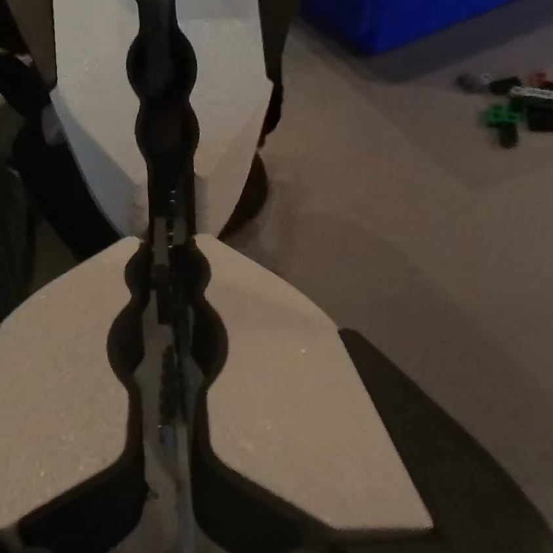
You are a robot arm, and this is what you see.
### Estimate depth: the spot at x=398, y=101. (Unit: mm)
370 millimetres

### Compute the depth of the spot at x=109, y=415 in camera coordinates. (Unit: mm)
75 millimetres

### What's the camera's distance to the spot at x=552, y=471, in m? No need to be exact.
0.23 metres

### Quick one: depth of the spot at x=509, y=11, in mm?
423 millimetres

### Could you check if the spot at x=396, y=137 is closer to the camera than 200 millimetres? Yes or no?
no

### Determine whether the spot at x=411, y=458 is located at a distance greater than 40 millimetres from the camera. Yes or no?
yes

